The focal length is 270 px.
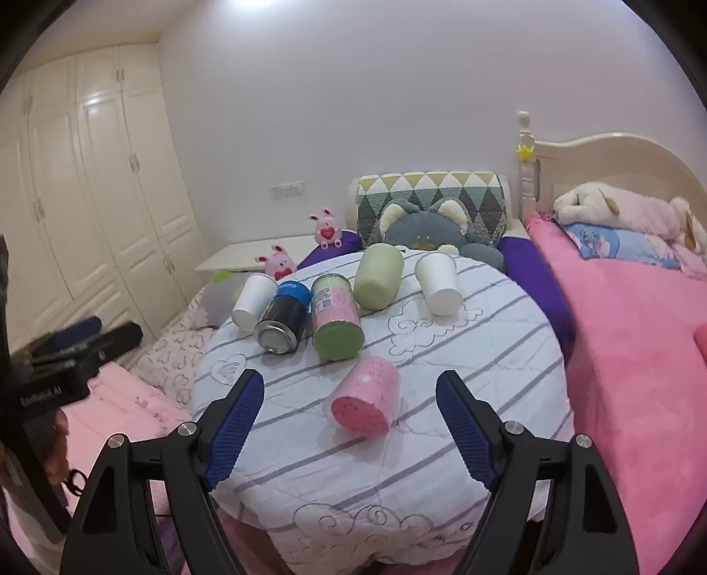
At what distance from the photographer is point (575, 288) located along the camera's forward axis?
58.0 cm

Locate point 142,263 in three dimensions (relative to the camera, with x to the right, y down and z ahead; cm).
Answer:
(-143.5, -27.9, 149.5)

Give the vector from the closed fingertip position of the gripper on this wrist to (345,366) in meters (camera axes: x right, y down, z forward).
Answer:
(-0.005, 0.044, 0.213)

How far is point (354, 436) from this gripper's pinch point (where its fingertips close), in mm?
158

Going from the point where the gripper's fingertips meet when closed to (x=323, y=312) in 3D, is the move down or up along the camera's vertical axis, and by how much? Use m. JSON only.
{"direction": "up", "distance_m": 0.026}

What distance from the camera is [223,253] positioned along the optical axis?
5.752 feet

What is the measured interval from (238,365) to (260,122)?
149.6 cm

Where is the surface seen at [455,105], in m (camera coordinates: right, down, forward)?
(0.477, -0.880, 0.912)

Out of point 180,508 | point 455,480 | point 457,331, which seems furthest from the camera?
point 457,331

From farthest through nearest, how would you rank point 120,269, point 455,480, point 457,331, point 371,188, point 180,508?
1. point 120,269
2. point 371,188
3. point 457,331
4. point 455,480
5. point 180,508

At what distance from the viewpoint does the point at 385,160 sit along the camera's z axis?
1.196 metres

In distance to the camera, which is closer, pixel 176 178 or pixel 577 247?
pixel 577 247

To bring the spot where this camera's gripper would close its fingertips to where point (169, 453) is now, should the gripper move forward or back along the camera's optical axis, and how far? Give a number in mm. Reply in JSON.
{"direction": "back", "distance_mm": 72}

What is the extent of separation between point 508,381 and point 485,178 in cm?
104.2

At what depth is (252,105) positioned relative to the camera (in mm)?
1216

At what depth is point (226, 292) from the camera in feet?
4.179

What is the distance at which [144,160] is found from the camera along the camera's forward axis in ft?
4.391

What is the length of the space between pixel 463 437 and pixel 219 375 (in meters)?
0.364

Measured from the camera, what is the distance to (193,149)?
4.960 ft

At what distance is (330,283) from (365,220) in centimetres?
85.1

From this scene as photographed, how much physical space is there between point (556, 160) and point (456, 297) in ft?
3.583

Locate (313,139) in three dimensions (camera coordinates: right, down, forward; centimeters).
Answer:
(-18.3, -86.7, 125.2)

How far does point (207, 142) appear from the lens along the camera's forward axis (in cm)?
144.7

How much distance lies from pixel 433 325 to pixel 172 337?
4.666 ft

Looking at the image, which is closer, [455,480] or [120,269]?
[455,480]

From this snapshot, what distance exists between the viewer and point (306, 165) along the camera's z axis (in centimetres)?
135.9

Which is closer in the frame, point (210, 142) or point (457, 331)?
point (457, 331)
